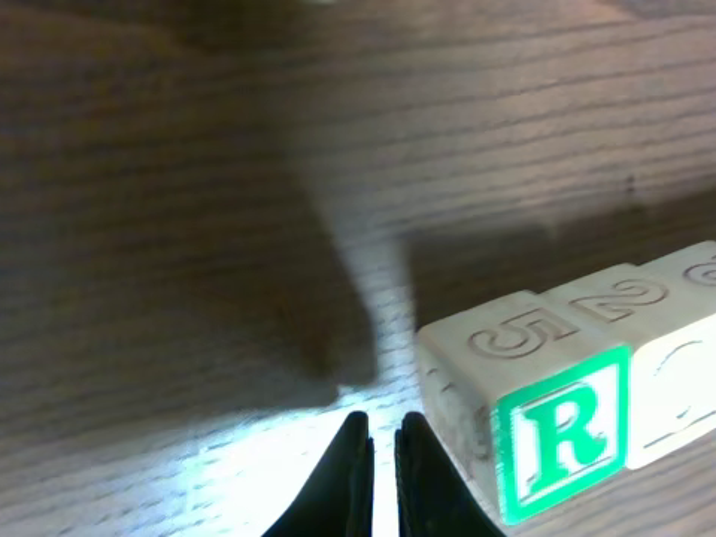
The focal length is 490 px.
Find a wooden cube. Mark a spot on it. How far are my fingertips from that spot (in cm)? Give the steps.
Where the fingertips would meet: at (376, 440), depth: about 9.5 cm
Wooden cube: at (524, 373), depth: about 8.4 cm
Forward = object depth - fingertip depth = 8.4 - 9.5 = -1.1 cm
Right of the fingertips: about 2.6 cm
Down from the fingertips: about -1.6 cm
Distance = sqrt(forward^2 + right^2 + down^2) = sqrt((-1.1)^2 + 2.6^2 + (-1.6)^2) = 3.2 cm
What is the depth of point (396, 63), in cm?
8.7
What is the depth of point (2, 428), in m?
0.08
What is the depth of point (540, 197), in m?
0.11
